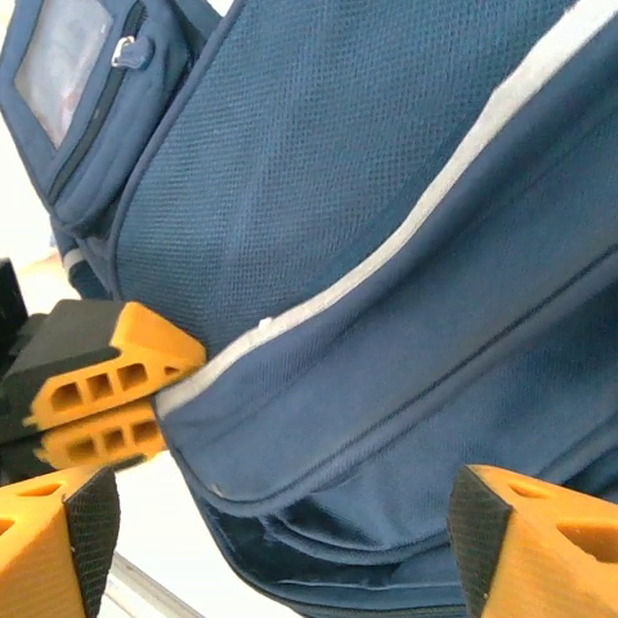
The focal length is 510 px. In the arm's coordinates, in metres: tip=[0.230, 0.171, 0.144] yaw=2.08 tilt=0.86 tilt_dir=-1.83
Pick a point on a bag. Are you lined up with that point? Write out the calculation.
Bag: at (413, 213)
Where the gripper would land if it went straight down: (442, 437)
Gap right in the image ≈ 0.001 m
Gap up in the image ≈ 0.063 m
Image right, in the arm's axes = (cos(yaw), sin(yaw)) = (cos(2.08), sin(2.08)) = (-0.487, 0.873)
Image up, in the arm's axes = (-sin(yaw), cos(yaw)) = (-0.873, -0.487)
Move = gap right × image right + gap up × image up = 0.001 × (-0.487, 0.873) + 0.063 × (-0.873, -0.487) = (-0.055, -0.030) m
New position = tip + move = (0.230, 0.171) + (-0.055, -0.030) = (0.175, 0.141) m
Distance to move = √((-0.055)² + (-0.030)²) = 0.063 m
Lined up (within 0.02 m)? 0.063 ≥ 0.02, so no
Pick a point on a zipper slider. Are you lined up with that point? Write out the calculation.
Zipper slider: at (133, 54)
Where the gripper would land if it went straight down: (442, 437)
Gap right in the image ≈ -0.123 m
Gap up in the image ≈ 0.153 m
Image right, in the arm's axes = (cos(yaw), sin(yaw)) = (cos(2.08), sin(2.08)) = (-0.487, 0.873)
Image up, in the arm's axes = (-sin(yaw), cos(yaw)) = (-0.873, -0.487)
Move = gap right × image right + gap up × image up = -0.123 × (-0.487, 0.873) + 0.153 × (-0.873, -0.487) = (-0.074, -0.182) m
New position = tip + move = (0.230, 0.171) + (-0.074, -0.182) = (0.156, -0.011) m
Distance to move = √((-0.074)² + (-0.182)²) = 0.196 m
Lined up (within 0.02 m)? 0.196 ≥ 0.02, so no
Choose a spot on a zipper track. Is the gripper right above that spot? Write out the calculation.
Zipper track: at (95, 125)
Where the gripper would land if it went straight down: (442, 437)
Gap right in the image ≈ -0.153 m
Gap up in the image ≈ 0.131 m
Image right, in the arm's axes = (cos(yaw), sin(yaw)) = (cos(2.08), sin(2.08)) = (-0.487, 0.873)
Image up, in the arm's axes = (-sin(yaw), cos(yaw)) = (-0.873, -0.487)
Move = gap right × image right + gap up × image up = -0.153 × (-0.487, 0.873) + 0.131 × (-0.873, -0.487) = (-0.040, -0.197) m
New position = tip + move = (0.230, 0.171) + (-0.040, -0.197) = (0.190, -0.026) m
Distance to move = √((-0.040)² + (-0.197)²) = 0.201 m
Lined up (within 0.02 m)? 0.201 ≥ 0.02, so no
